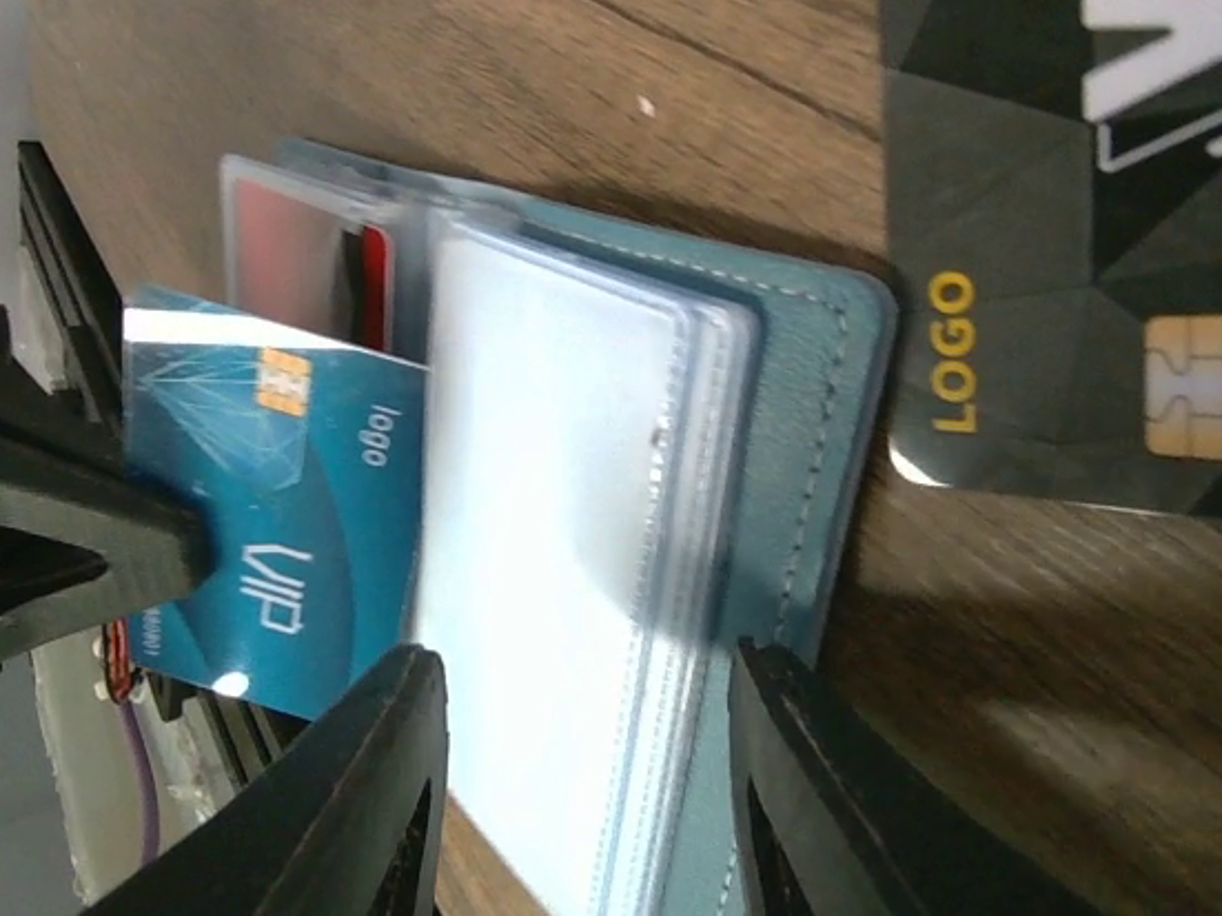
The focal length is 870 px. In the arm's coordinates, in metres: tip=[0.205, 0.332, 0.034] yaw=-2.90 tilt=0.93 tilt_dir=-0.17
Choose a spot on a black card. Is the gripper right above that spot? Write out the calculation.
Black card: pixel (1076, 185)
Going straight down, the gripper lands at: (673, 664)
Offset right in the image ≈ 0.039 m
Offset up in the image ≈ 0.053 m
Image right, in the arm's axes = (cos(yaw), sin(yaw)) = (cos(-2.90), sin(-2.90)) = (-0.971, -0.239)
Image up, in the arm's axes = (-sin(yaw), cos(yaw)) = (0.239, -0.971)
Move = offset right · image right + offset up · image up = 0.039 · (-0.971, -0.239) + 0.053 · (0.239, -0.971) = (-0.025, -0.061) m
Target = tip + move = (0.205, 0.332) + (-0.025, -0.061) = (0.180, 0.271) m
Distance to move = √((-0.025)² + (-0.061)²) = 0.066 m
Lined up (within 0.02 m)? 0.066 ≥ 0.02, so no
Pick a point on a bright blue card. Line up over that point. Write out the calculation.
Bright blue card: pixel (289, 528)
Going straight down, the gripper lands at: (673, 664)
Offset right in the image ≈ -0.074 m
Offset up in the image ≈ 0.004 m
Image right, in the arm's axes = (cos(yaw), sin(yaw)) = (cos(-2.90), sin(-2.90)) = (-0.971, -0.239)
Image up, in the arm's axes = (-sin(yaw), cos(yaw)) = (0.239, -0.971)
Move = offset right · image right + offset up · image up = -0.074 · (-0.971, -0.239) + 0.004 · (0.239, -0.971) = (0.073, 0.014) m
Target = tip + move = (0.205, 0.332) + (0.073, 0.014) = (0.278, 0.346) m
Distance to move = √(0.073² + 0.014²) = 0.074 m
Already lined up (within 0.02 m)? 0.074 ≥ 0.02, so no
